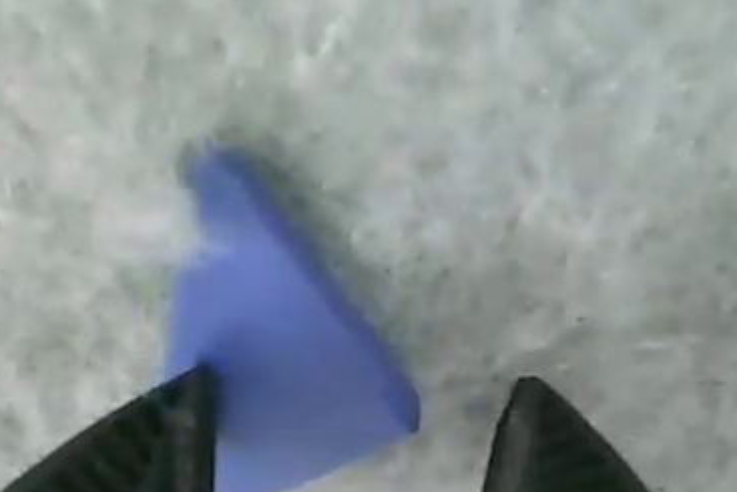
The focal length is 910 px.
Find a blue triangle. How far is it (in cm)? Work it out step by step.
Location: (316, 394)
Endpoints: (199, 220), (305, 482)
Apparent span = √((305 − 199)² + (482 − 220)²) = 283 px
Real span ≈ 3.8 cm
Distance = focal length × real span ÷ apparent span = 910 × 3.8 ÷ 283 = 12.2 cm
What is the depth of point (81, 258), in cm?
11.7
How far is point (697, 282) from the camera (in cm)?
11.1
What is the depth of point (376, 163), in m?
0.107
